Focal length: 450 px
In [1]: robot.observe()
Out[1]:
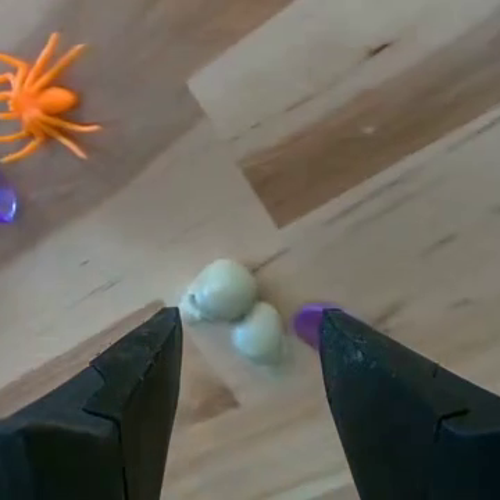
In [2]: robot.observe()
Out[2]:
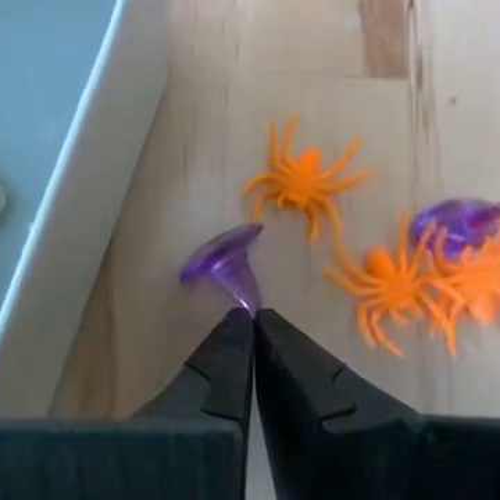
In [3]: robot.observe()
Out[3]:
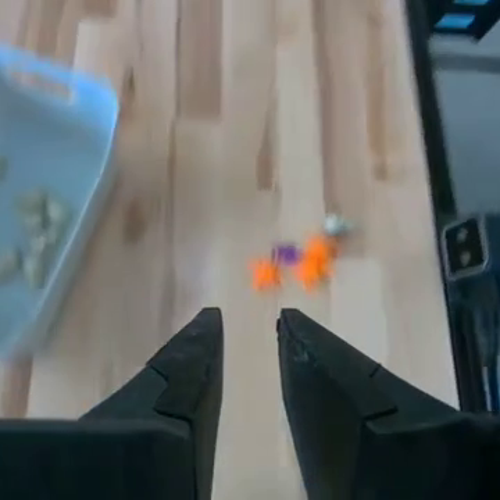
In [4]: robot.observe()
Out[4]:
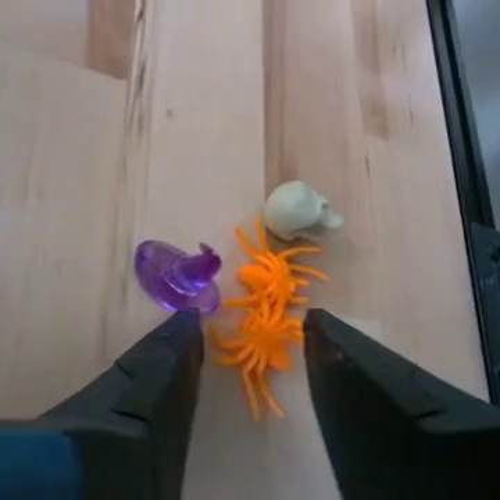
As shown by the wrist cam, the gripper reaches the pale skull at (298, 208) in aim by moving up.
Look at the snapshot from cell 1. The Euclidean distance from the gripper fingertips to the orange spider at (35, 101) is 7.8 centimetres.
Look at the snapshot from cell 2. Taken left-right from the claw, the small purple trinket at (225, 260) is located 0.7 centimetres left.
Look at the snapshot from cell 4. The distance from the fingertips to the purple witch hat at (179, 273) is 2.3 centimetres.
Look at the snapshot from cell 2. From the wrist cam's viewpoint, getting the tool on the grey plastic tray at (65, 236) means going up.
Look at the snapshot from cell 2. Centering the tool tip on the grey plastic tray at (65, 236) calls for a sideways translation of 3.4 centimetres left.
